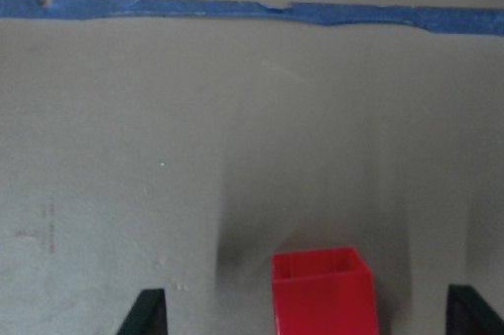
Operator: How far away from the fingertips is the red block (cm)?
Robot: 2.1 cm
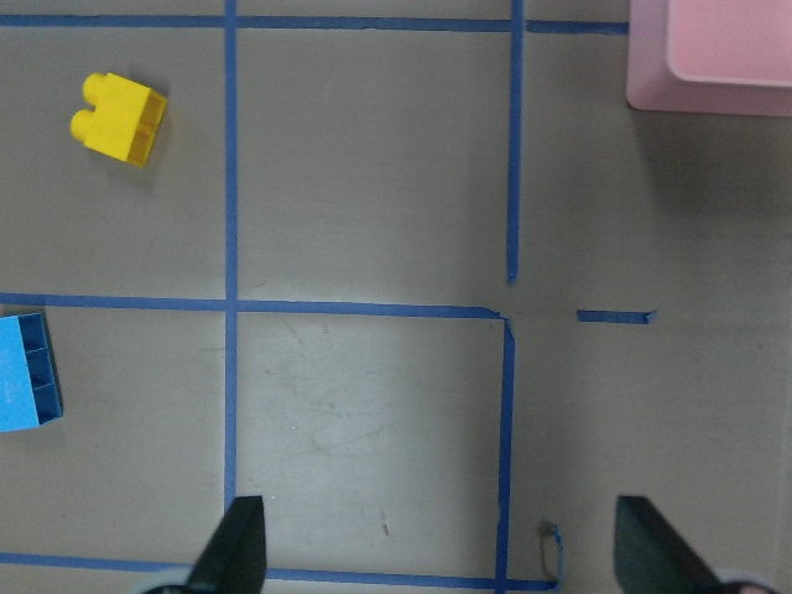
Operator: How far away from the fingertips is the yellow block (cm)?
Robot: 42.8 cm
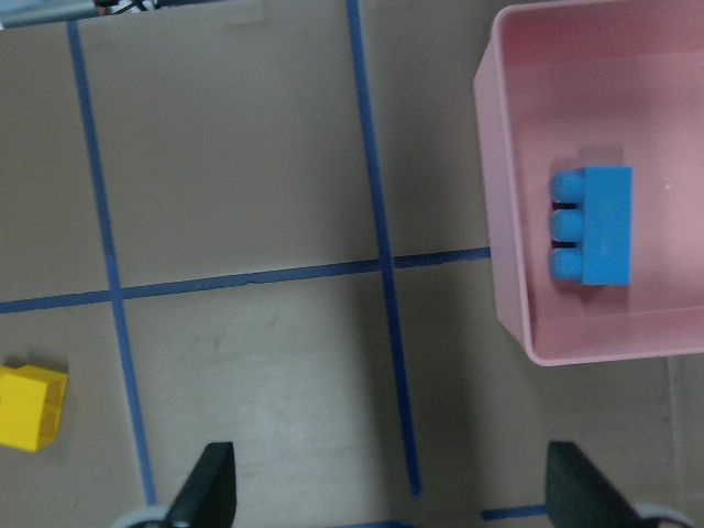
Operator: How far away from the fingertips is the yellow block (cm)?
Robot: 41.3 cm
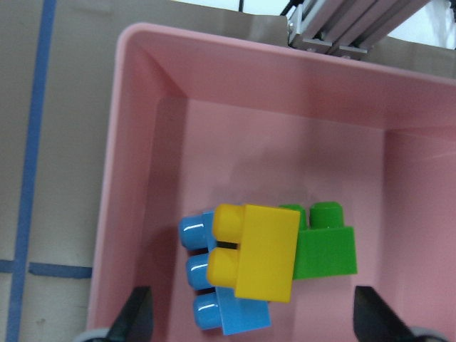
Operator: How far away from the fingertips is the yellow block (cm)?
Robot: 7.1 cm
